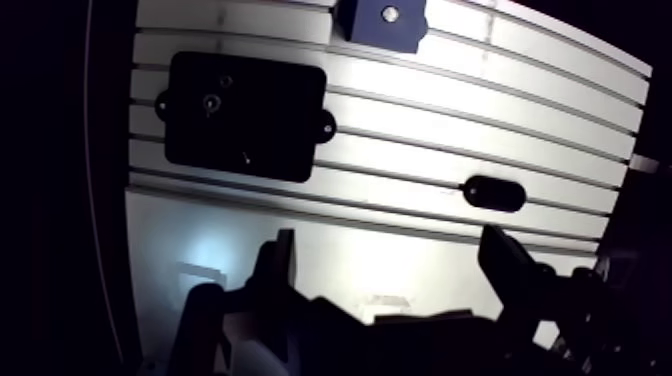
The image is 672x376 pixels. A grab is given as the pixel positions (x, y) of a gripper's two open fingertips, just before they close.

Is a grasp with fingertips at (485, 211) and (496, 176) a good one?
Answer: Yes

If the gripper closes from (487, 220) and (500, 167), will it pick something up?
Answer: Yes

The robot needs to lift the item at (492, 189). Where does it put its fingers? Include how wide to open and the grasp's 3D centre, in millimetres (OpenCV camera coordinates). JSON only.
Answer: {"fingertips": [[489, 212], [500, 175]], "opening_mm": 59, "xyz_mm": [253, 4, 519]}

